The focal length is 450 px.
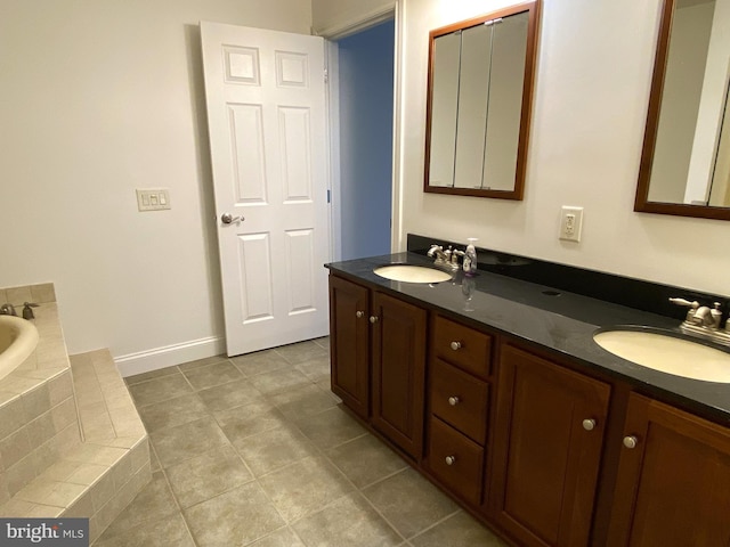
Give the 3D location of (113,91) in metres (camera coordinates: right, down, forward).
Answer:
(-1.34, -0.97, 2.41)

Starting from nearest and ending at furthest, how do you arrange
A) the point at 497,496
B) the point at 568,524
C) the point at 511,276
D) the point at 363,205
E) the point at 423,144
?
the point at 568,524
the point at 497,496
the point at 511,276
the point at 423,144
the point at 363,205

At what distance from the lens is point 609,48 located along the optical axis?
4.84ft

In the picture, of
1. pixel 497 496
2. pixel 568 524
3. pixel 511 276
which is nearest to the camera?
pixel 568 524

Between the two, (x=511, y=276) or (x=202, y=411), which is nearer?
(x=511, y=276)

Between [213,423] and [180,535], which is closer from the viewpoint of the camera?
[180,535]

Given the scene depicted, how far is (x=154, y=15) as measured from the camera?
8.00ft

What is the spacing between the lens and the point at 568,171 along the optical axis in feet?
5.44

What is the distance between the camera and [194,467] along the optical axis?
190cm

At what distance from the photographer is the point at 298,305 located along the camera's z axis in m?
3.13

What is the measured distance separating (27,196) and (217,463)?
165 cm

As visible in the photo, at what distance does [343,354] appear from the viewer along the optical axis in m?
2.19

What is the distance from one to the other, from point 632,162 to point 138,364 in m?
2.74

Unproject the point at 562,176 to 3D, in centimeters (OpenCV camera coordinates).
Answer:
(74, -36, 168)

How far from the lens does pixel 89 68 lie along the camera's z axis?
2328 mm

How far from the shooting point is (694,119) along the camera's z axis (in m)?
1.32

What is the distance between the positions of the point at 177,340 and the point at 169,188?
948 millimetres

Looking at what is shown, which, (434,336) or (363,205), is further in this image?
(363,205)

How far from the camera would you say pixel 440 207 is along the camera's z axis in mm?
2240

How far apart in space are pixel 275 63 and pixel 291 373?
1883 mm

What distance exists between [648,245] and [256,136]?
2.17 meters

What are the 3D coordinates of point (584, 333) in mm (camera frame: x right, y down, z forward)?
(629, 172, 1292)

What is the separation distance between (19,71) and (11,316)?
1179 millimetres
